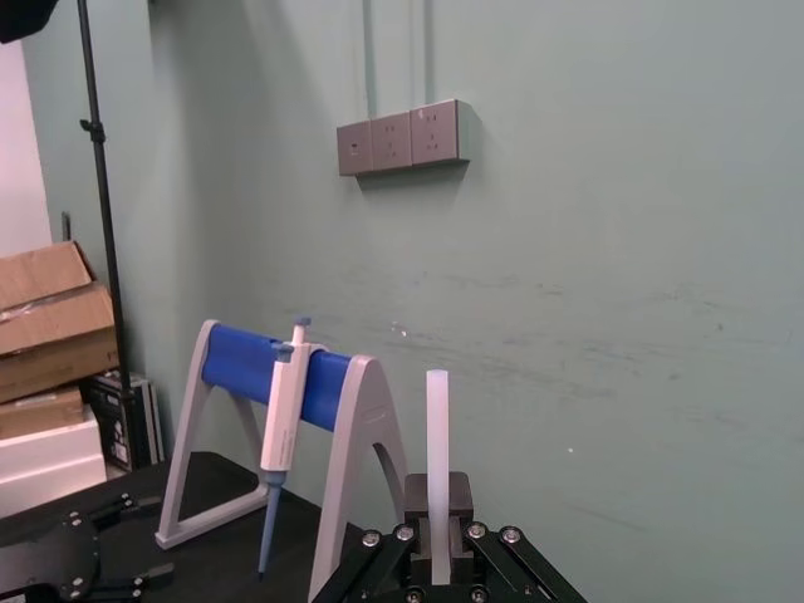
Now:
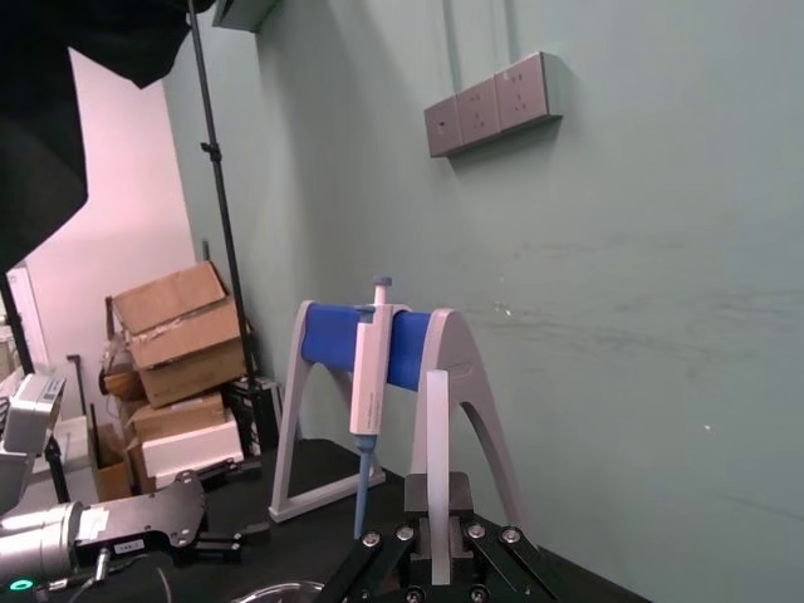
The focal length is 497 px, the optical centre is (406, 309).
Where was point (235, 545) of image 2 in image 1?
[136, 592]
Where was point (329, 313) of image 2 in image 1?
[237, 338]
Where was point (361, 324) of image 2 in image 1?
[278, 363]
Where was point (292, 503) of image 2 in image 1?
[181, 527]
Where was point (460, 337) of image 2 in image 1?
[377, 384]
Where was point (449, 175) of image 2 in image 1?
[356, 195]
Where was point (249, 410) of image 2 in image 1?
[114, 408]
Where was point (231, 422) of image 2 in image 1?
[91, 422]
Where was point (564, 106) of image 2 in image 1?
[472, 151]
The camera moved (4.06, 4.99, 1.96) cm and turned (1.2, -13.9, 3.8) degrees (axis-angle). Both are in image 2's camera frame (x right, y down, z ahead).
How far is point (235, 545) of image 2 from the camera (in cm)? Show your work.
In image 1: (136, 592)
Lens distortion: small
Corrected for the turn = (136, 592) rotated by (-1.2, 13.9, -3.8) degrees = (292, 592)
Shift in x = 292 - 235 = 57 px
Pixels from centre = 292 - 406 = -114 px
Depth = (focal length × move right - pixels from centre × move ahead) / shift = (497 × 4.06 - (-114) × 1.96) / 57 = (2017.82 - (-223.44)) / 57 = 2241.26 / 57 = 39.3 cm
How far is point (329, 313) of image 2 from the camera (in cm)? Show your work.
In image 1: (237, 338)
Lens distortion: small
Corrected for the turn = (237, 338) rotated by (-1.2, 13.9, -3.8) degrees = (366, 354)
Shift in y = 354 - 313 = 41 px
Pixels from centre = 354 - 309 = 45 px
Depth = (focal length × move down - pixels from centre × move ahead) / shift = (497 × 4.99 - 45 × 1.96) / 41 = (2480.03 - 88.2) / 41 = 2391.83 / 41 = 58.3 cm
